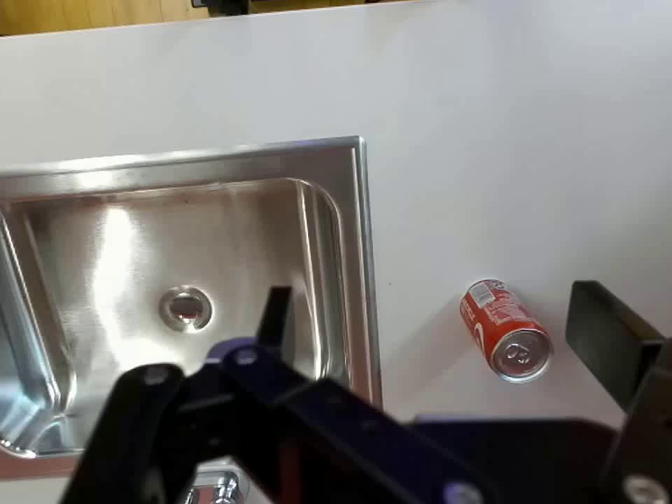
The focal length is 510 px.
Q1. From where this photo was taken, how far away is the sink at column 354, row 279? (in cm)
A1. Close to 53.1 centimetres.

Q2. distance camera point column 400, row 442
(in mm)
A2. 80 millimetres from the camera.

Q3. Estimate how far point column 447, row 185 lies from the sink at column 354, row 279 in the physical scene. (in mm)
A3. ~134 millimetres

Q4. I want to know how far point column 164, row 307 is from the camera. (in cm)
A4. About 65.1 centimetres from the camera.

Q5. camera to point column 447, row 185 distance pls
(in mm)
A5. That's 497 millimetres.

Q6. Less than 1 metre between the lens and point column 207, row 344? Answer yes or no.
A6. yes

